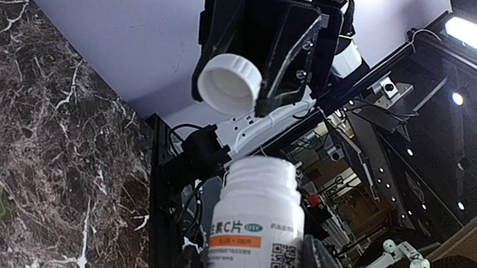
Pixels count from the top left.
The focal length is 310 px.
If you scatter-plot the objects' pixel coordinates on matplotlib's default y-up axes without inverting them, which of the white pill bottle near [257, 226] or the white bottle cap near [230, 80] is plotted lower?
the white bottle cap
If you ran a tape measure from the lens to each object, which of the white bottle cap near [230, 80] or the white pill bottle near [257, 226] would give the larger reading?
the white bottle cap
